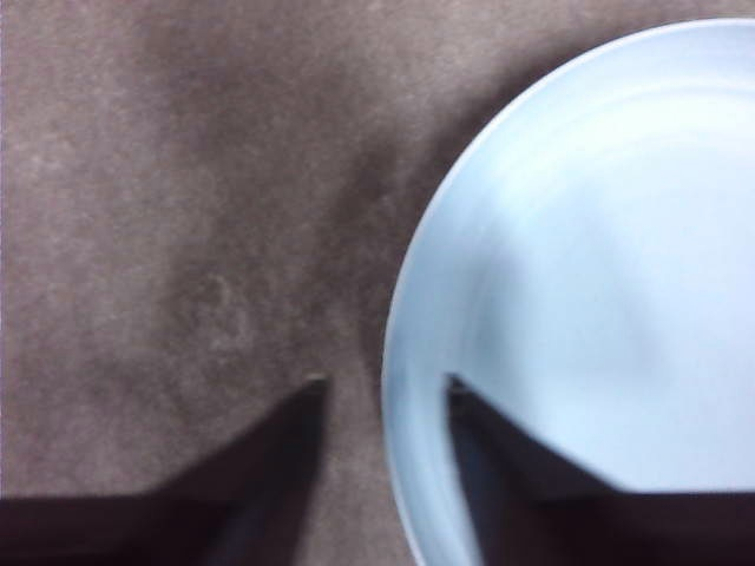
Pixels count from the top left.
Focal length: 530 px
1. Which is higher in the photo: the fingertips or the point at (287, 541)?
the fingertips
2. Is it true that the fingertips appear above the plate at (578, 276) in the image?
no
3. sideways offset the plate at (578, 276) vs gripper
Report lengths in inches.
right: 2.3
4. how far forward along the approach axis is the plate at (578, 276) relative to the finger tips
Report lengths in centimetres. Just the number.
3.9
